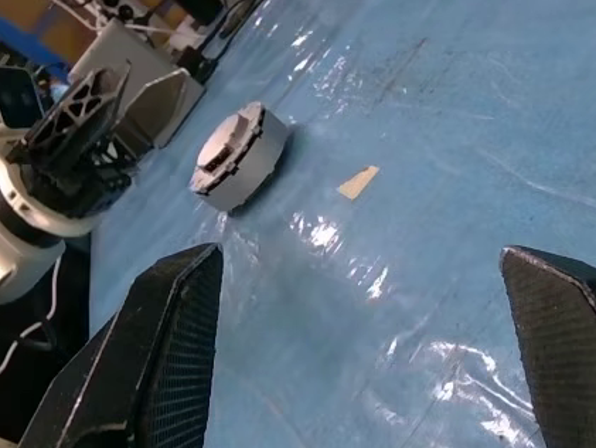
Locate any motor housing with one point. [234, 155]
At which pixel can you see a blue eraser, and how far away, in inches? No blue eraser in view.
